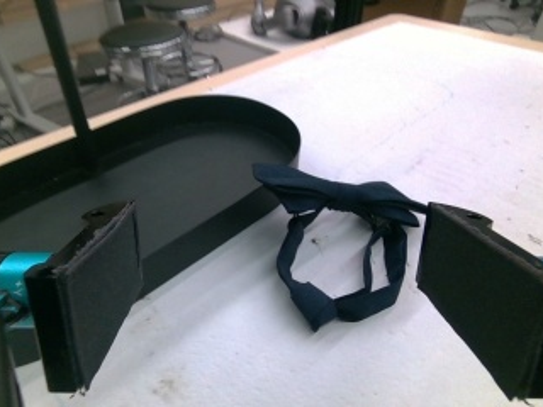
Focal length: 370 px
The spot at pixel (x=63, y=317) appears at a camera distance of 6.1 cm.
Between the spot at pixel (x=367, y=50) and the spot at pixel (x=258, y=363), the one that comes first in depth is the spot at pixel (x=258, y=363).
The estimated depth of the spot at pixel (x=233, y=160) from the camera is 32.3 cm.
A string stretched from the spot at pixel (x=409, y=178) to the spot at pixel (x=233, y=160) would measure 14.7 cm.
